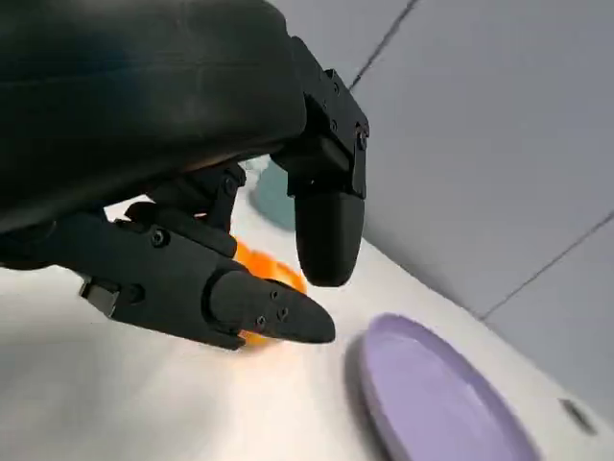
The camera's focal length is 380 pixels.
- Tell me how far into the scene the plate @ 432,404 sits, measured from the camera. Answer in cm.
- I'd estimate 30.7cm.
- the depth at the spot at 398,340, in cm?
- Maybe 34.4cm.
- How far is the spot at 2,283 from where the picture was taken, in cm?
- Close to 18.1cm.
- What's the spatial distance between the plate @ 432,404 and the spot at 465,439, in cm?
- I'd say 3.5cm.
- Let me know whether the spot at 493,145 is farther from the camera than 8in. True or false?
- True.
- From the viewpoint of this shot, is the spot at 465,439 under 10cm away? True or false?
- False.
